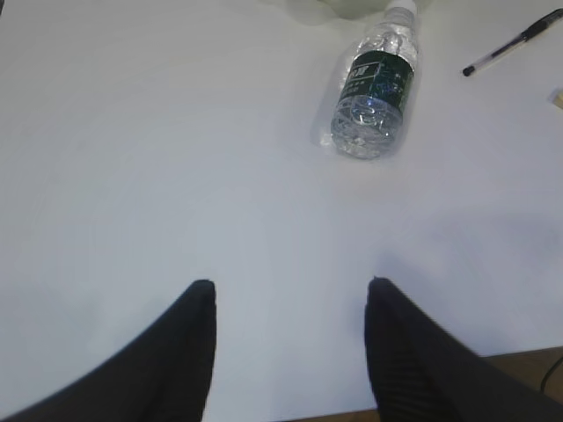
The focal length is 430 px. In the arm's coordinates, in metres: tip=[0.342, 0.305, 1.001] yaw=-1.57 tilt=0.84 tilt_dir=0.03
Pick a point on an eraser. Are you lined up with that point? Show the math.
Eraser: at (559, 98)
Spot straight below the gripper: (295, 379)
Offset right in the picture ≈ 0.259 m
Offset up in the picture ≈ 0.254 m
Picture right, in the arm's axes = (cos(yaw), sin(yaw)) = (cos(-1.57), sin(-1.57)) = (0.001, -1.000)
Picture up, in the arm's axes = (-sin(yaw), cos(yaw)) = (1.000, 0.001)
Move = offset right × picture right + offset up × picture up = 0.259 × (0.001, -1.000) + 0.254 × (1.000, 0.001) = (0.254, -0.259) m
Target = tip + move = (0.342, 0.305) + (0.254, -0.259) = (0.596, 0.046) m
Distance to move = √(0.254² + (-0.259)²) = 0.363 m
Lined up (within 0.02 m)? 0.363 ≥ 0.02, so no
